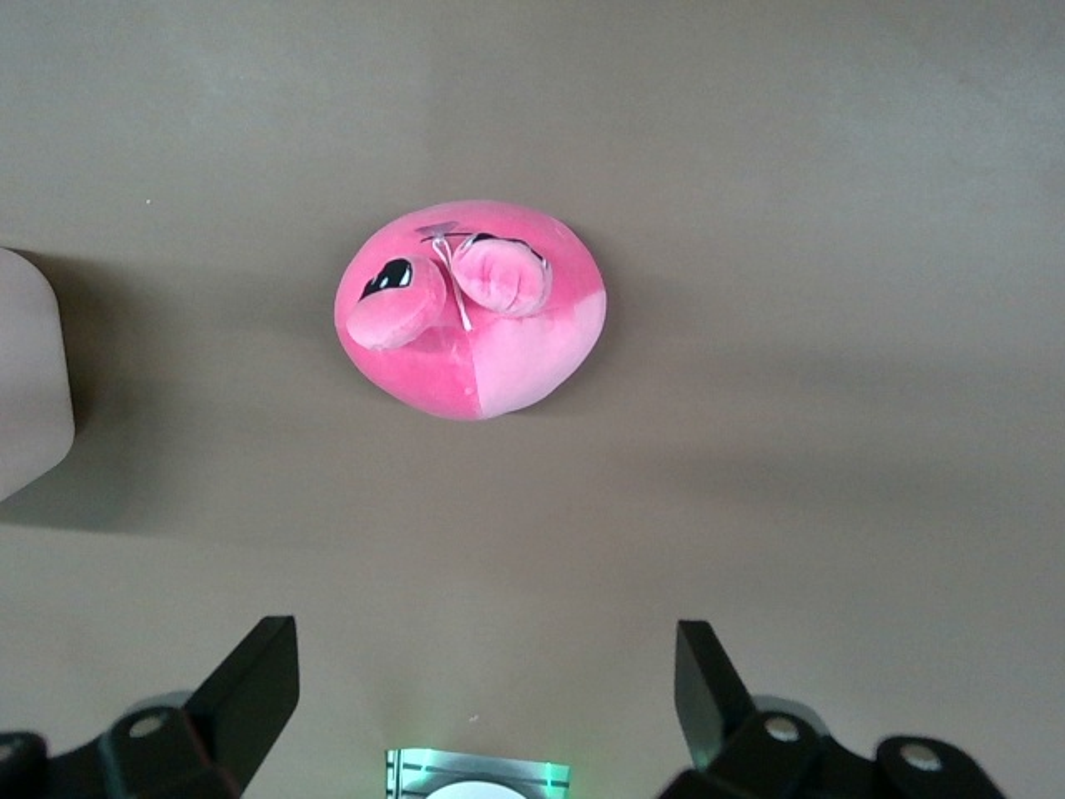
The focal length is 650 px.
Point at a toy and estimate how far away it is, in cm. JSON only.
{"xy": [471, 303], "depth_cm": 37.4}
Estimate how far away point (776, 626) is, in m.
0.61
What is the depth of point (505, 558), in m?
0.60
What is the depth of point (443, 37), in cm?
46.7
